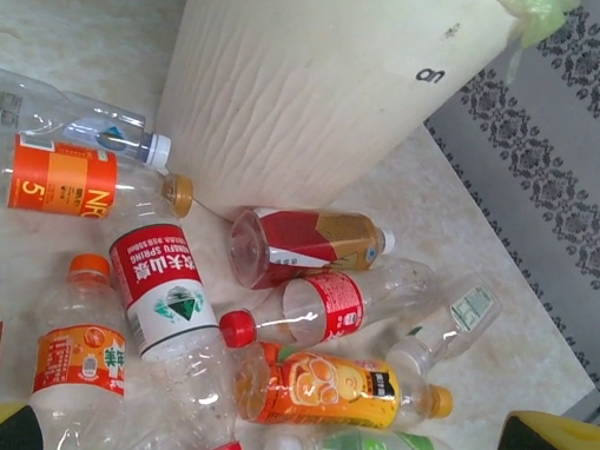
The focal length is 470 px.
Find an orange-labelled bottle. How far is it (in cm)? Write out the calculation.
Pixel: (60, 192)
Edge pixels: (89, 217), (98, 149)
Size in pixels = sqrt((98 - 89)^2 + (217 - 149)^2) = 69 px
Physical size: about 5.6 cm
Depth = focal length * physical size / size in pixels = 470 * 5.6 / 69 = 38.1 cm
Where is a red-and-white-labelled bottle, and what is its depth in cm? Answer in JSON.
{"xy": [162, 284], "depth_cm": 34.1}
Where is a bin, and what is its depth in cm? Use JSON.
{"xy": [344, 80], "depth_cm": 31.6}
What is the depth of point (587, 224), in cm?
66.4
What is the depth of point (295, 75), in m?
0.322
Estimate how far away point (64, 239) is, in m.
0.390
